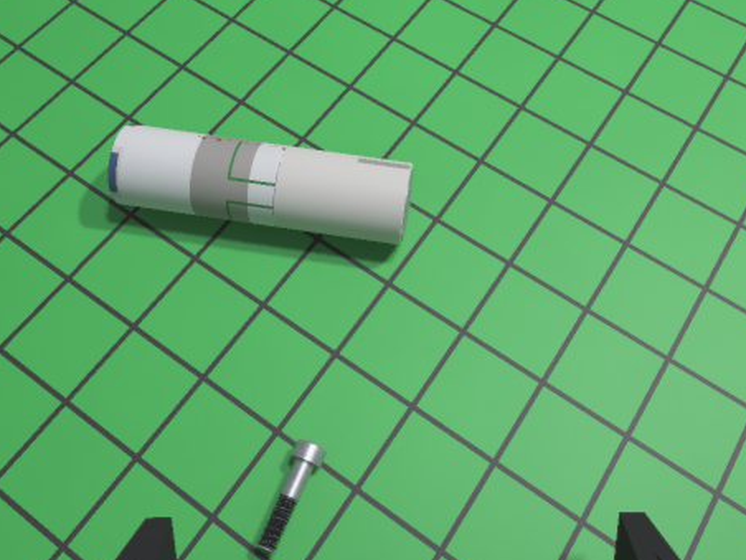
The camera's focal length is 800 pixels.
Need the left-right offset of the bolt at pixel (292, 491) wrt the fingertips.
Left by 2.0 cm.
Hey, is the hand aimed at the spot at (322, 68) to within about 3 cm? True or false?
False.
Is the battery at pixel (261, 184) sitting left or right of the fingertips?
Left.
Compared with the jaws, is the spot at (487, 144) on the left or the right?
Right.
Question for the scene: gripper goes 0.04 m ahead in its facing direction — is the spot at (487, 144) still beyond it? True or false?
True.
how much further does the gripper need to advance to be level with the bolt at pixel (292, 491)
1.7 cm.
